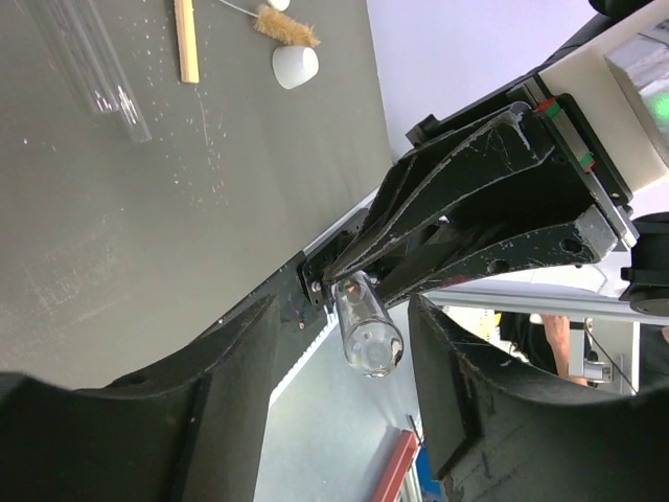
Which is nearer in depth, the surface at <639, 42> or the surface at <168, 177>? Answer in a sentence.
Between the surface at <168, 177> and the surface at <639, 42>, the nearer to the camera turns out to be the surface at <639, 42>.

Which of the surface at <200, 429> or the surface at <233, 314> is the shorter distance from the camera? Answer in a sentence.
Of the surface at <200, 429> and the surface at <233, 314>, the lower depth value goes to the surface at <200, 429>.

What is the depth value of the surface at <364, 174>? Answer in a sentence.
The distance from the camera to the surface at <364, 174> is 0.650 metres.

